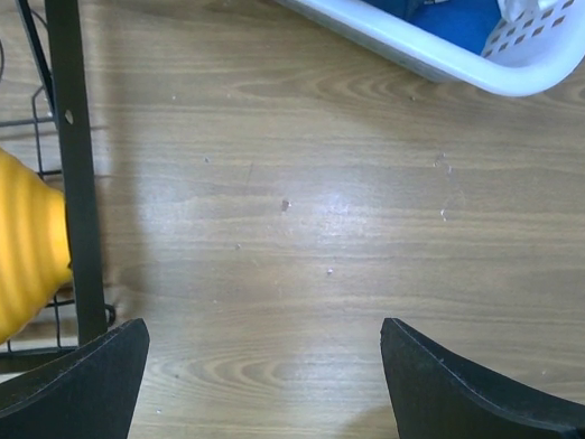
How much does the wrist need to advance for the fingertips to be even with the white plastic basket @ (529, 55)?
About 15.7 centimeters
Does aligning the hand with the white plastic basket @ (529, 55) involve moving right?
Yes
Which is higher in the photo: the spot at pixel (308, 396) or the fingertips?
The fingertips
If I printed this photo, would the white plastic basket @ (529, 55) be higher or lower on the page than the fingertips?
Higher
